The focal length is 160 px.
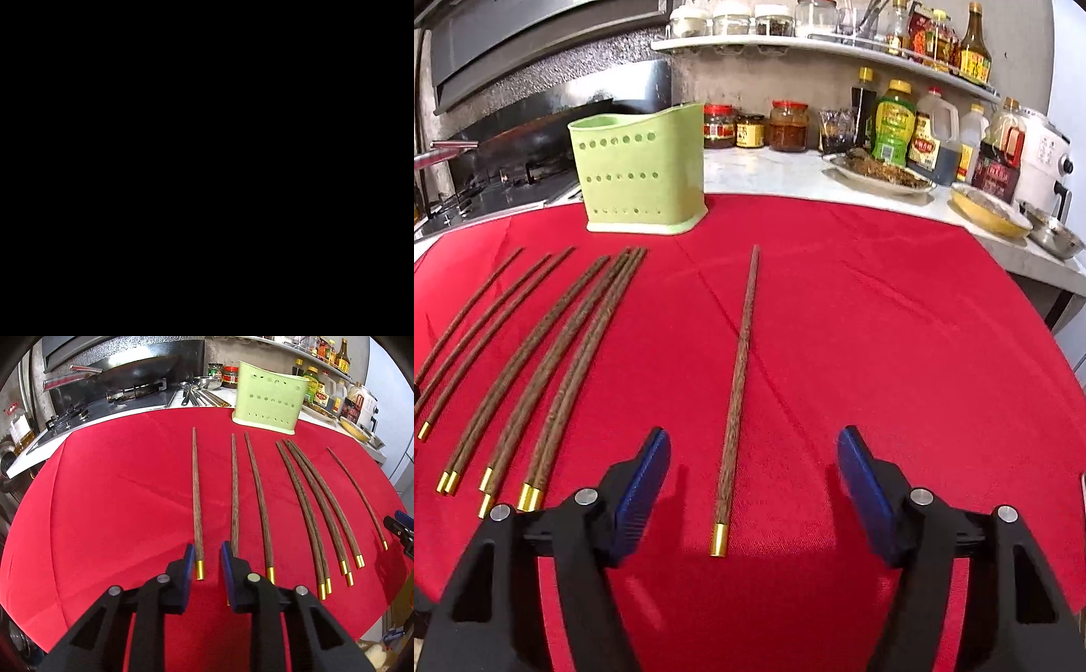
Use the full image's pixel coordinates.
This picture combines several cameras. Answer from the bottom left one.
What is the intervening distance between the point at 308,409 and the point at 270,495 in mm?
541

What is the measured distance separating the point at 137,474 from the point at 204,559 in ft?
0.449

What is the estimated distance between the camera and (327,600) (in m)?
0.101

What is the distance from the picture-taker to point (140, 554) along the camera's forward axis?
0.129 m

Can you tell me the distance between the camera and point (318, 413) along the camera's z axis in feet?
1.326

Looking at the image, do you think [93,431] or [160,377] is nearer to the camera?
[93,431]

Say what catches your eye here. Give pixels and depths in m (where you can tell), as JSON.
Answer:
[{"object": "red tablecloth", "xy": [103, 504], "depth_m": 0.159}, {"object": "light green perforated utensil holder", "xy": [269, 406], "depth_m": 0.244}, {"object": "wok", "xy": [139, 367]}]

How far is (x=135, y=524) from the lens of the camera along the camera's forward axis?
0.146m

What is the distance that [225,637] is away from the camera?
9.1cm

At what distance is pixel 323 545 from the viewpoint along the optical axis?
0.136 meters

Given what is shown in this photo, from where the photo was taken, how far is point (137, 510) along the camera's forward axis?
0.156 meters

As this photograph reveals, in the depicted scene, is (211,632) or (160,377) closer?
(211,632)

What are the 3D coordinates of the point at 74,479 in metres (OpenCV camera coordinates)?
(-0.213, -0.050, 0.187)

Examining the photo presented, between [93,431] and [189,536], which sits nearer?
[189,536]

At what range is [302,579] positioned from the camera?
11.7 centimetres

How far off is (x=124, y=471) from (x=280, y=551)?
8.25 inches

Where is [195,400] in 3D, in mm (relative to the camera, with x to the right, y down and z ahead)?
(-33, -328, 396)

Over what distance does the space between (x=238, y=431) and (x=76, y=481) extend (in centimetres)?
29.0
